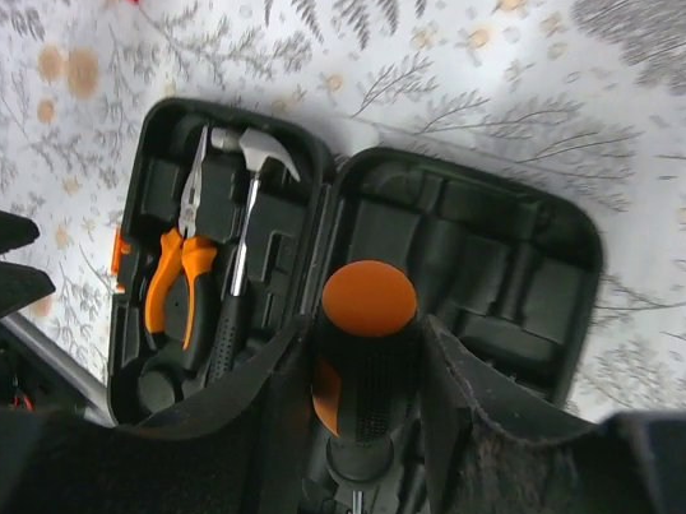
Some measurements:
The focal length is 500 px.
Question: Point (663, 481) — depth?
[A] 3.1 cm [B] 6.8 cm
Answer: [A] 3.1 cm

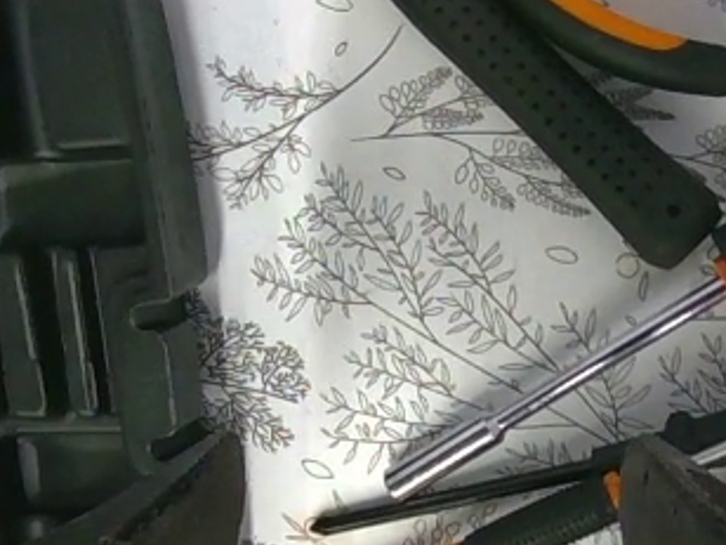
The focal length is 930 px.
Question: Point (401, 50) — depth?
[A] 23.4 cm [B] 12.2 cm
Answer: [A] 23.4 cm

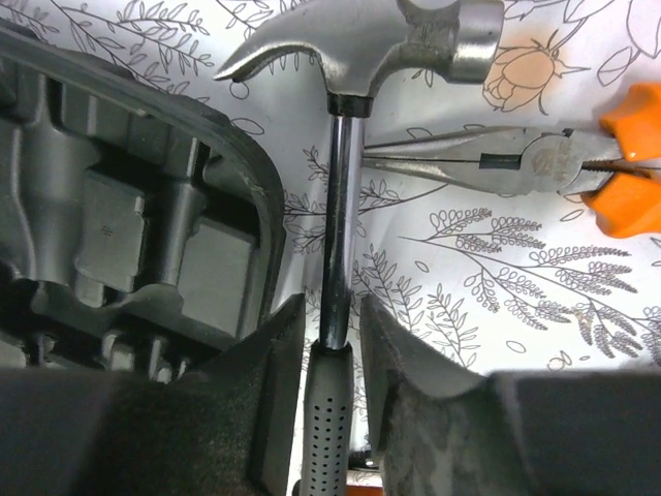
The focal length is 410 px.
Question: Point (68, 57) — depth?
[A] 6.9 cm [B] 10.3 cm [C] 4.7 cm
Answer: [B] 10.3 cm

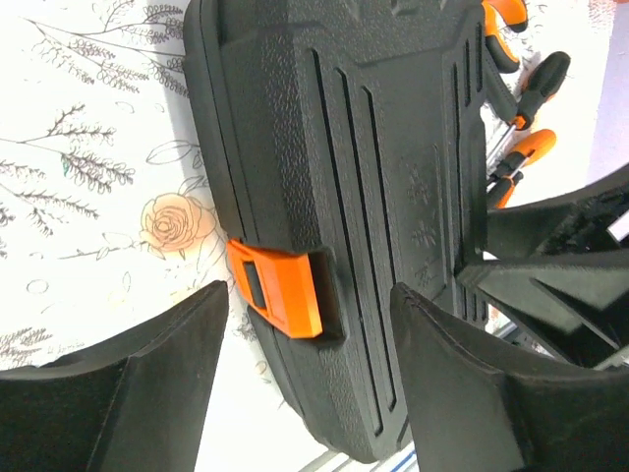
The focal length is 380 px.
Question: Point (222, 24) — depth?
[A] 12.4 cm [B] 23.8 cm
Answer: [A] 12.4 cm

